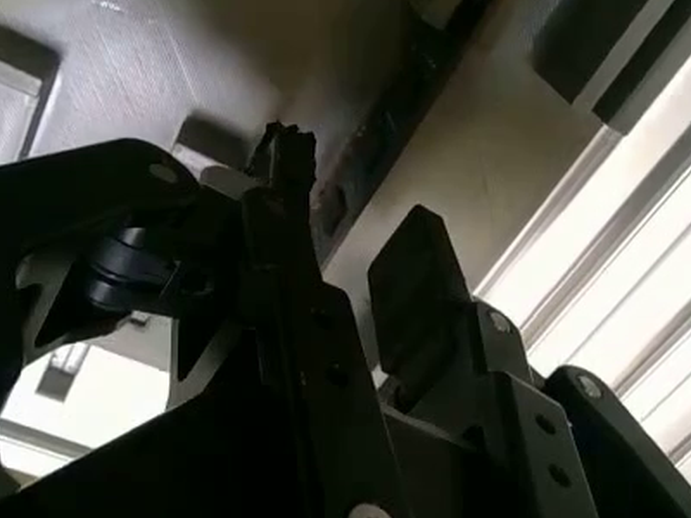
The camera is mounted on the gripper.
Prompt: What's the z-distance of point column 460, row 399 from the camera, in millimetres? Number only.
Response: 105

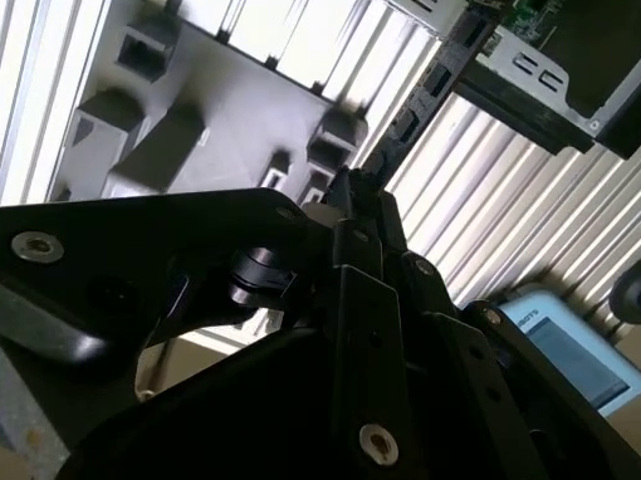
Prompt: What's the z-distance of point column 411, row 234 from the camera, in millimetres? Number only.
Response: 454

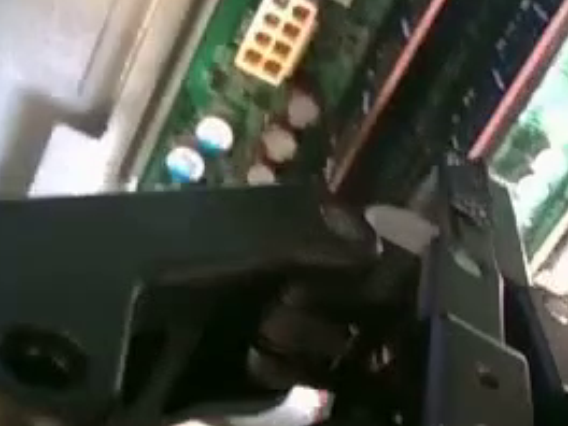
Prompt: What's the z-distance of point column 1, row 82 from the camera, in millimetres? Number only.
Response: 214

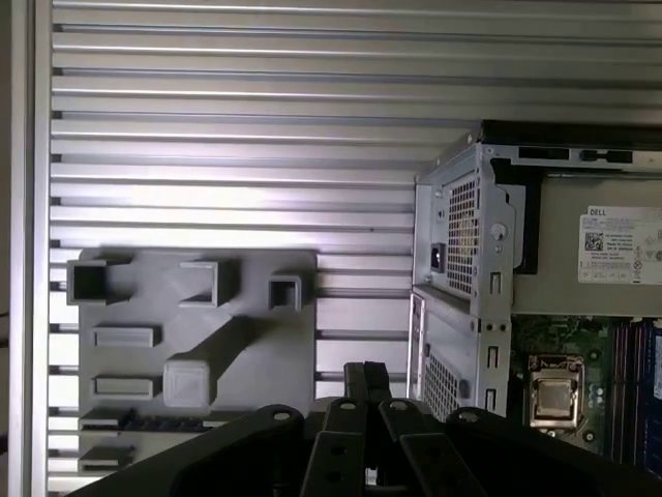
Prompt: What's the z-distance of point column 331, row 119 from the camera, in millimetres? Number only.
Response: 375

